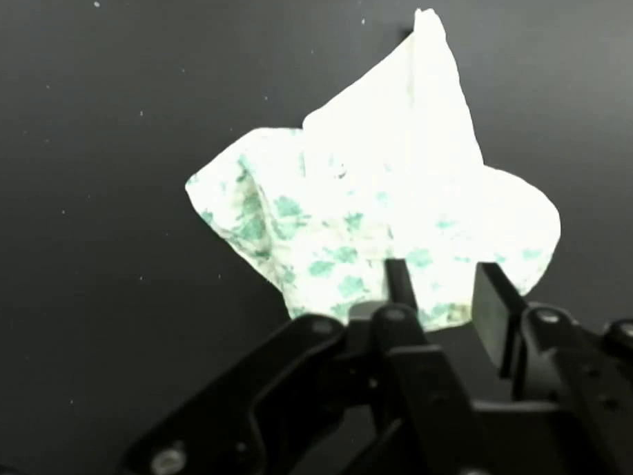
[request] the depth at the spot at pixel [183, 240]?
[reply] ~30.7 centimetres
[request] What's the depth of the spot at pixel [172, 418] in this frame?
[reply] ~9.2 centimetres
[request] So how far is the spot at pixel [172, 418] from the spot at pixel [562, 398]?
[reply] ~7.3 centimetres
